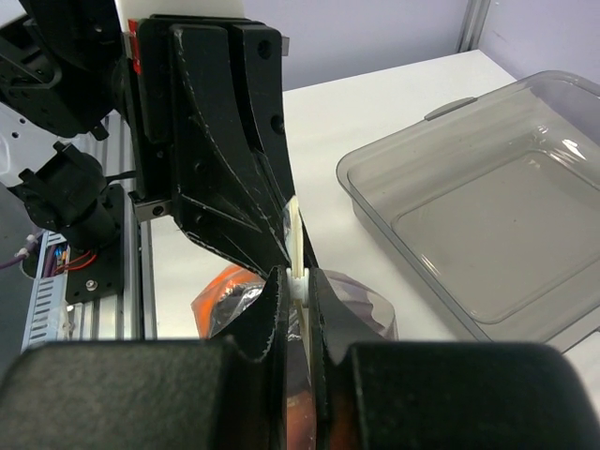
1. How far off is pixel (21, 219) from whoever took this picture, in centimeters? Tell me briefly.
55.3 centimeters.
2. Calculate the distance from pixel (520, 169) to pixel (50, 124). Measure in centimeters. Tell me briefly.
About 59.3 centimeters apart.
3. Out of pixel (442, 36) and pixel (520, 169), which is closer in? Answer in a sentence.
Pixel (520, 169) is the nearer one.
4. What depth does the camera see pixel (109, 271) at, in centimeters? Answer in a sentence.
It's roughly 47.6 centimeters from the lens.
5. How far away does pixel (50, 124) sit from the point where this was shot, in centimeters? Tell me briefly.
Around 25.7 centimeters.
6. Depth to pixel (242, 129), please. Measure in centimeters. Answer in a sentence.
I'd estimate 15.9 centimeters.
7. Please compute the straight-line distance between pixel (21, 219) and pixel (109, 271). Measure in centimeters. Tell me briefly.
Looks like 20.5 centimeters.
